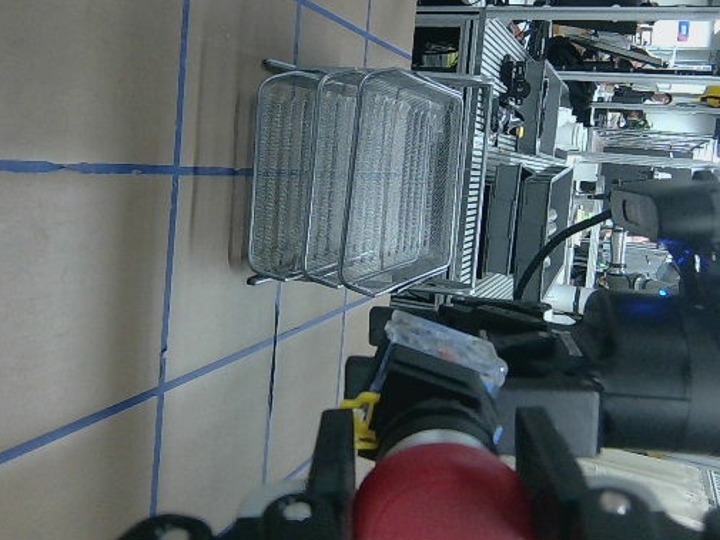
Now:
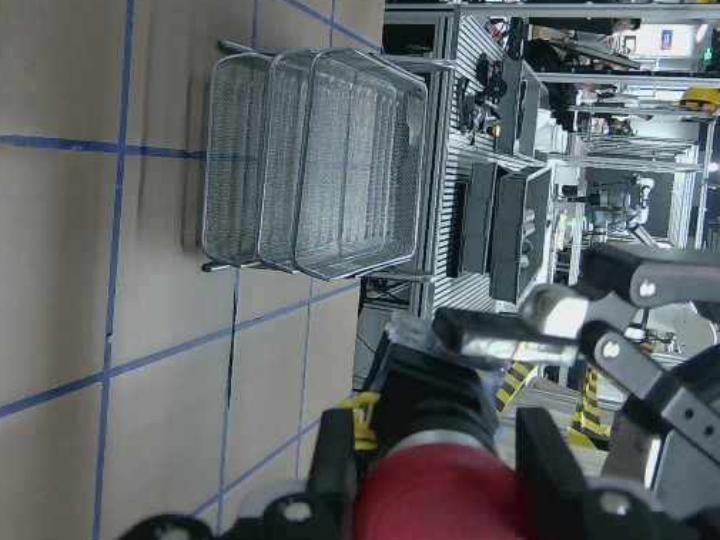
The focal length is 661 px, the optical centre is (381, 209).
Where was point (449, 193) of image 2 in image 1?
[474, 194]
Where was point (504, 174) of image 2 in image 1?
[527, 175]
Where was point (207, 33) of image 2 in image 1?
[254, 53]
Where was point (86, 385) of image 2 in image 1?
[143, 400]
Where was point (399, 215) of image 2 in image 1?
[436, 227]
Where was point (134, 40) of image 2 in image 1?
[188, 64]
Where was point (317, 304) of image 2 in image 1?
[350, 311]
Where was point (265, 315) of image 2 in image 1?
[304, 324]
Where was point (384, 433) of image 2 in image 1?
on the gripper
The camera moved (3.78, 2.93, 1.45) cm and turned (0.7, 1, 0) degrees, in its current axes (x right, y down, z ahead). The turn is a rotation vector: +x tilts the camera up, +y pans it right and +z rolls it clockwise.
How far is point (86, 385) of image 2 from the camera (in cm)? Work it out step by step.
Same point in image 1: (143, 400)
Lens distortion: small
Without the rotation = (143, 400) rotated by (-0.7, -1, 0) degrees = (129, 410)
Disparity in x = 129 - 86 = 43 px
Pixels from centre = 129 - 381 = -252 px
Depth = (focal length · move right - pixels from centre · move ahead) / disparity = (661 · 3.78 - (-252) · 1.45) / 43 = (2498.58 - (-365.4)) / 43 = 2863.98 / 43 = 66.6 cm
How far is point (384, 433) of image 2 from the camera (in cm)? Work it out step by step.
Same point in image 1: it moves with the camera, so can't triangulate
Depth ≈ 15.2 cm
